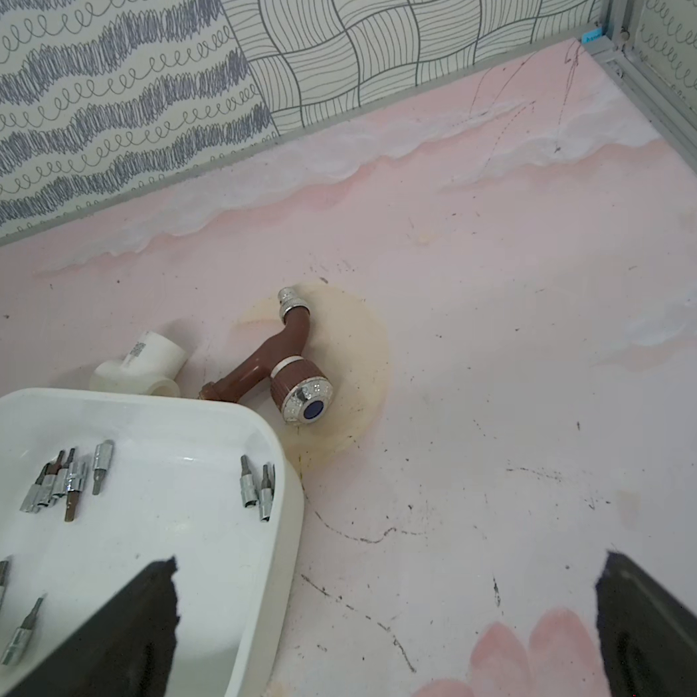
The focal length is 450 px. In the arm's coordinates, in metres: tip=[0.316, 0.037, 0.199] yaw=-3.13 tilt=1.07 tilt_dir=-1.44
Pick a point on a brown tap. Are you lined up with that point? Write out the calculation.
Brown tap: pixel (301, 386)
Where the gripper would land if lowered straight down: (453, 623)
Error right in the image ≈ -0.086 m
Error up in the image ≈ 0.122 m
Image right, in the arm's axes = (cos(yaw), sin(yaw)) = (cos(-3.13), sin(-3.13)) = (-1.000, -0.012)
Image up, in the arm's axes = (-sin(yaw), cos(yaw)) = (0.012, -1.000)
Move = error right × image right + error up × image up = -0.086 × (-1.000, -0.012) + 0.122 × (0.012, -1.000) = (0.087, -0.121) m
New position = tip + move = (0.316, 0.037) + (0.087, -0.121) = (0.403, -0.084) m
Length of the move = √(0.087² + (-0.121)²) = 0.149 m
Lined up (within 0.02 m)? 0.149 ≥ 0.02, so no
